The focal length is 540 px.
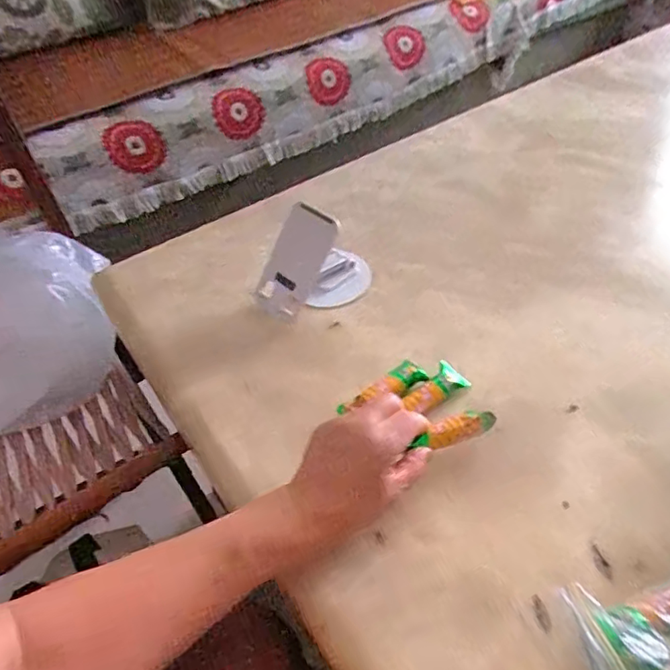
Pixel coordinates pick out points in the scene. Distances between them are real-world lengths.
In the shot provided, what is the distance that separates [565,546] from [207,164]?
1.121m

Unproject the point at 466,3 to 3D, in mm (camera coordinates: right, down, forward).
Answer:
(343, -862, 1394)

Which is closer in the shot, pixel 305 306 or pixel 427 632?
pixel 427 632

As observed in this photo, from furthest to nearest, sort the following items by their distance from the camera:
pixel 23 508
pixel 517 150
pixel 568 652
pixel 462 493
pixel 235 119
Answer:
pixel 235 119
pixel 517 150
pixel 23 508
pixel 462 493
pixel 568 652

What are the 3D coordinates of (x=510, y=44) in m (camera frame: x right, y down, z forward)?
(0.489, -0.809, 1.493)

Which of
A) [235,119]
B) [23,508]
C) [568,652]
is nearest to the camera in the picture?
[568,652]

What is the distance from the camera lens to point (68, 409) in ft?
2.142

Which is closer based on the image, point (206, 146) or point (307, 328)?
point (307, 328)

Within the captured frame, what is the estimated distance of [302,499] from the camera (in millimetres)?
371

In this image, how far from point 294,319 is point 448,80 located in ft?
3.861

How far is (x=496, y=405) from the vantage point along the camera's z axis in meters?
0.492

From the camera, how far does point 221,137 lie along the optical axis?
3.978 feet

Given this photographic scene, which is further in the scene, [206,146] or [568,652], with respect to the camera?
[206,146]

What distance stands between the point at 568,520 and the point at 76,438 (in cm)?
54.5

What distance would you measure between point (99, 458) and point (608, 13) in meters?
1.912

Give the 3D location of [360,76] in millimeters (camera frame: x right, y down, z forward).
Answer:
(61, -627, 1300)

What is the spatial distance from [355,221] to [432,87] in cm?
95.9

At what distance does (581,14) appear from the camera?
1622 millimetres

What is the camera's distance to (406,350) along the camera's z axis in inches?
21.26

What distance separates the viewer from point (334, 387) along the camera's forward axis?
528 millimetres

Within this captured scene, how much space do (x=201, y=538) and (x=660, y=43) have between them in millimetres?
1148

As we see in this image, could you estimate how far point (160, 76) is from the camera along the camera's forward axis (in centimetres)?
104.3

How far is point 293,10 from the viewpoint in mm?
1432
